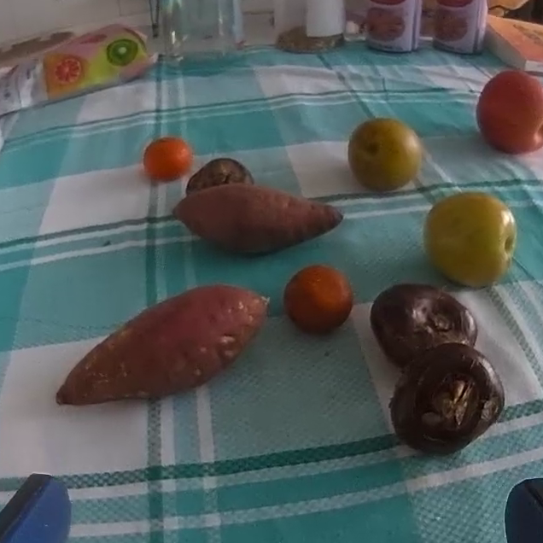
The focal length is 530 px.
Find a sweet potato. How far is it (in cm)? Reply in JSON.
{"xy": [189, 336], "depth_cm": 21.3}
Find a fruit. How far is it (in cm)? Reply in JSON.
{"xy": [469, 228], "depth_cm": 24.8}
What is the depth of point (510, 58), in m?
0.52
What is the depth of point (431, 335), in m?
0.22
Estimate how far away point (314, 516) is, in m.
0.19
